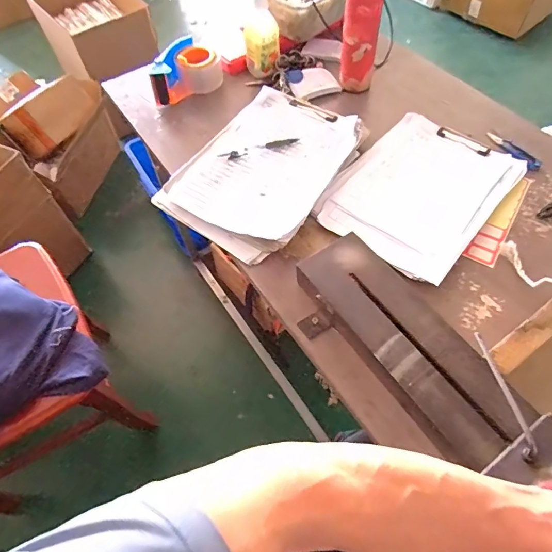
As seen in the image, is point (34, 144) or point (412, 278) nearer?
point (412, 278)

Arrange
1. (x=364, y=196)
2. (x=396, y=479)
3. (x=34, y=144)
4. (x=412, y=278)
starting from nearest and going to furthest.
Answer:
(x=396, y=479), (x=412, y=278), (x=364, y=196), (x=34, y=144)

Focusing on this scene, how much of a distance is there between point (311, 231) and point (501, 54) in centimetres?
173.6

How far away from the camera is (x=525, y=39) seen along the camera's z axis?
1811 millimetres

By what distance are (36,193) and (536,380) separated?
1267 mm

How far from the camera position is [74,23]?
1553 millimetres

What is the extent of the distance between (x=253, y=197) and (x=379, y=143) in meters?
0.248

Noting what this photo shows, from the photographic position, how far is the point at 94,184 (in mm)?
1520

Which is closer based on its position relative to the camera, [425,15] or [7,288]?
[7,288]

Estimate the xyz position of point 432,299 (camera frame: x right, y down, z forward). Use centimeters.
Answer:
(21.2, 3.2, 54.5)

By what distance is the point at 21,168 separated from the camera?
110.6 cm

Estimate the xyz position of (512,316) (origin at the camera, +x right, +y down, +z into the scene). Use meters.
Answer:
(0.313, 0.054, 0.533)

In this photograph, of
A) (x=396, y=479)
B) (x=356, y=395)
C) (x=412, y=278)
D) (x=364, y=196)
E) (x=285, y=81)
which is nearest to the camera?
(x=396, y=479)

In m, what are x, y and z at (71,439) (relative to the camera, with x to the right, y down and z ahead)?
(-0.459, 0.368, 0.901)

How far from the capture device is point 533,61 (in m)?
1.734

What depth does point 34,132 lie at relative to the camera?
129.4 centimetres

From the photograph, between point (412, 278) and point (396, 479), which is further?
point (412, 278)

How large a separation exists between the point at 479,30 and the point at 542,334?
200.2 cm

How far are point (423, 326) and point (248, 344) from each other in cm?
75.3

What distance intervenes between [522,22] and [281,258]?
1.923m

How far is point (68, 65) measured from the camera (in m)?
1.322

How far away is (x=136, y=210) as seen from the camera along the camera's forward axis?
1.510 m

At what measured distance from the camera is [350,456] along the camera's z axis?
288 millimetres
